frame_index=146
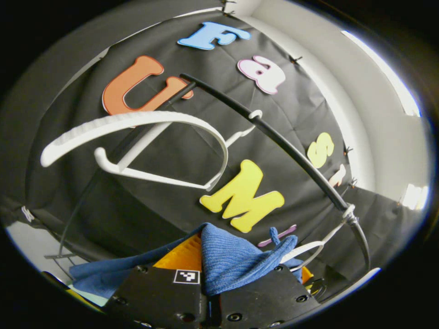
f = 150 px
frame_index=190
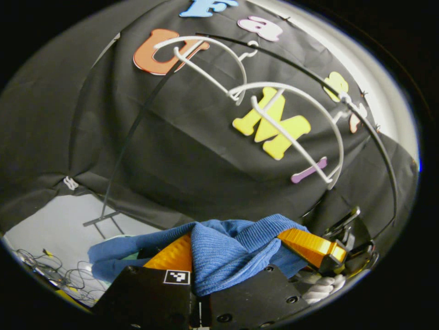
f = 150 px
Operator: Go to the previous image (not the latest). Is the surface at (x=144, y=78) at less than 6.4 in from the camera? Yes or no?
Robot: no
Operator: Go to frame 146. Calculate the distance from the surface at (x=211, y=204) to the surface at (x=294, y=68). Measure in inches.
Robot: About 33.5 in.
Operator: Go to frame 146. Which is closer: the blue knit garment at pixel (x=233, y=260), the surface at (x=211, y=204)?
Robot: The blue knit garment at pixel (x=233, y=260) sits closer.
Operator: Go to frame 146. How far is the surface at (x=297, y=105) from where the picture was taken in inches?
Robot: Approximately 22.0 in.
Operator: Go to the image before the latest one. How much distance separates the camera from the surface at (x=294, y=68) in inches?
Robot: Roughly 20.7 in from the viewpoint.
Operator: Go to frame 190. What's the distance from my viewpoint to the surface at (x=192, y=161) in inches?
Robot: Its depth is about 26.2 in.
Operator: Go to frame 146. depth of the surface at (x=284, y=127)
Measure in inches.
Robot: 21.7 in, roughly.
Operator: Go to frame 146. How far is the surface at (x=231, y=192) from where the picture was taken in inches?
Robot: The depth is 20.2 in.
